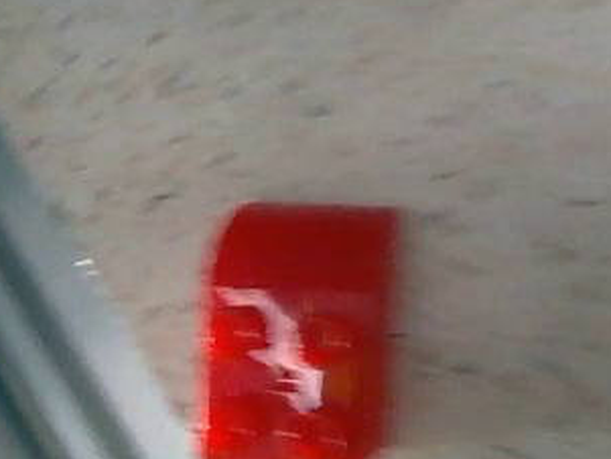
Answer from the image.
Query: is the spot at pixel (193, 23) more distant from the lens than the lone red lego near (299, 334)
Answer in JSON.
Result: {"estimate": true}
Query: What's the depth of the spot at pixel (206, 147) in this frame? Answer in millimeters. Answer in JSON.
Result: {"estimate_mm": 168}
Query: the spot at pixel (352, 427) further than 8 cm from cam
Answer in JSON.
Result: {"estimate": true}
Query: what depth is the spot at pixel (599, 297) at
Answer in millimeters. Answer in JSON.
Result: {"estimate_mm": 141}
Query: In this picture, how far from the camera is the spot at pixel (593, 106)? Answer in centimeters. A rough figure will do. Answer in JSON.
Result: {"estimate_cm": 14}
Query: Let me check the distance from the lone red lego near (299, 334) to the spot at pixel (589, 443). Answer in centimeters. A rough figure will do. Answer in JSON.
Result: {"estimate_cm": 6}
